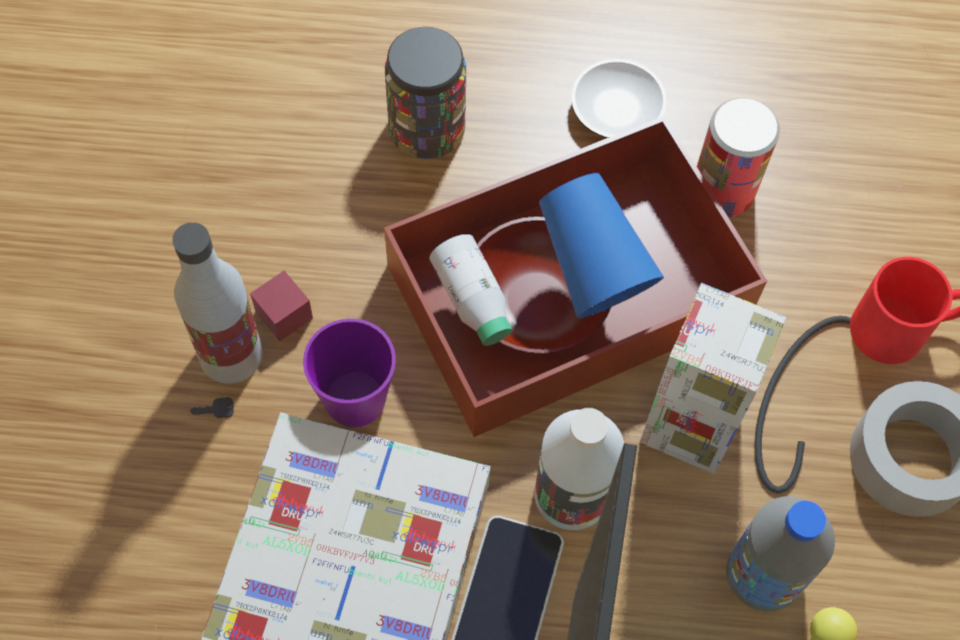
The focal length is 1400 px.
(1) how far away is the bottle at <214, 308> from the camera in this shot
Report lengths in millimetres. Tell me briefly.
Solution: Around 1192 millimetres.
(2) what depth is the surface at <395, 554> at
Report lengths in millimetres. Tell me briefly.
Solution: Maybe 1203 millimetres.
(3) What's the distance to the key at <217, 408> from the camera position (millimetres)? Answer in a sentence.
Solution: I'd estimate 1311 millimetres.
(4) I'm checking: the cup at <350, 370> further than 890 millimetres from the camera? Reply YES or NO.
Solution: YES
